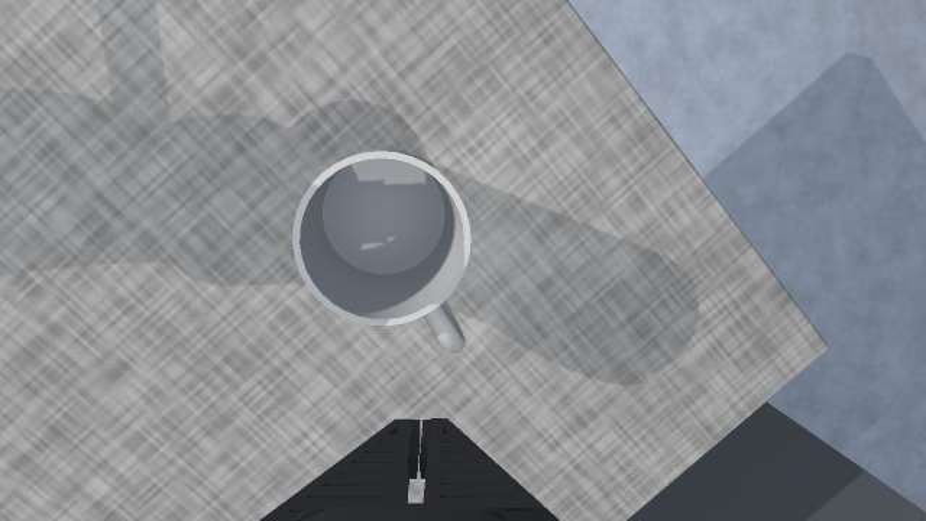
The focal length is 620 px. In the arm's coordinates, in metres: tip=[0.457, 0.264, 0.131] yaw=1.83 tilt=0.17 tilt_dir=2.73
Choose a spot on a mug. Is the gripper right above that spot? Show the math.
Mug: pixel (384, 242)
Where the gripper would land: (404, 278)
Gap right in the image ≈ -0.012 m
Gap up in the image ≈ 0.023 m
Image right, in the arm's axes = (cos(yaw), sin(yaw)) = (cos(1.83), sin(1.83)) = (-0.256, 0.967)
Image up, in the arm's axes = (-sin(yaw), cos(yaw)) = (-0.967, -0.256)
Move = gap right × image right + gap up × image up = -0.012 × (-0.256, 0.967) + 0.023 × (-0.967, -0.256) = (-0.019, -0.017) m
Goal = tip + move = (0.457, 0.264) + (-0.019, -0.017) = (0.438, 0.247) m
Distance to move = √((-0.019)² + (-0.017)²) = 0.025 m
Lined up (within 0.02 m)? 0.025 ≥ 0.02, so no
